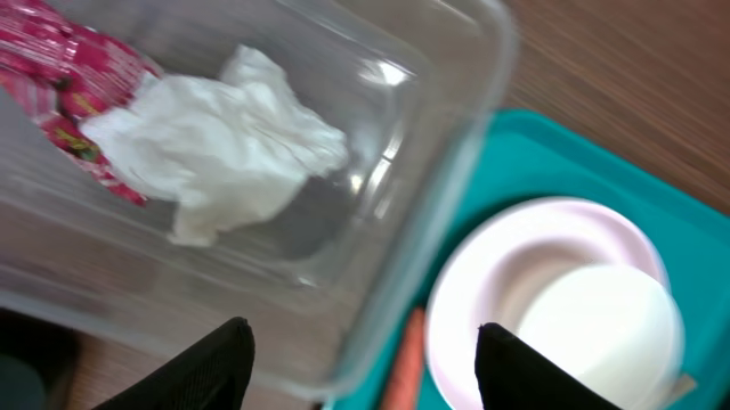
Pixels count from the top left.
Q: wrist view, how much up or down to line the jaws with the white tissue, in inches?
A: That's 0.6 in up, gripper frame.
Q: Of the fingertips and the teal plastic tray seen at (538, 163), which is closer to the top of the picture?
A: The teal plastic tray seen at (538, 163) is nearer the top of the picture than the fingertips.
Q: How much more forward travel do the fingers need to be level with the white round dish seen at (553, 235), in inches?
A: 6.4 in ahead.
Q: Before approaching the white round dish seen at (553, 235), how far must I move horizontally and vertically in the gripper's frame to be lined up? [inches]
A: Shift 5.4 in right and 2.6 in down.
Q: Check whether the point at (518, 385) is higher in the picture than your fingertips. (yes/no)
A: No.
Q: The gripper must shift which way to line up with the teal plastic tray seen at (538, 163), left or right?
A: The answer is right.
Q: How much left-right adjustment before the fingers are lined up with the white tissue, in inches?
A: That's 3.1 in left.
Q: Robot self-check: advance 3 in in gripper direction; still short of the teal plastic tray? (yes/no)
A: yes
